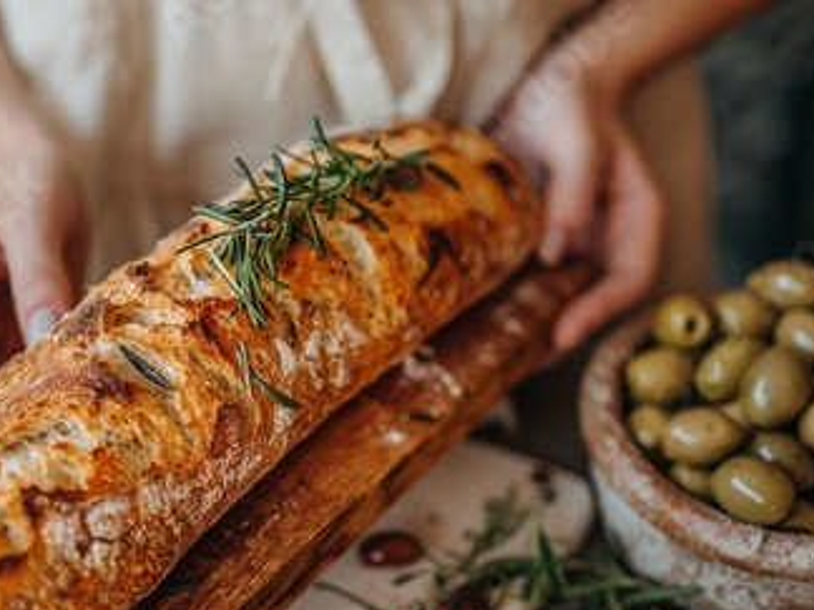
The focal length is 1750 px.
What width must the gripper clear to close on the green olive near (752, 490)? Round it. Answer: 2 centimetres
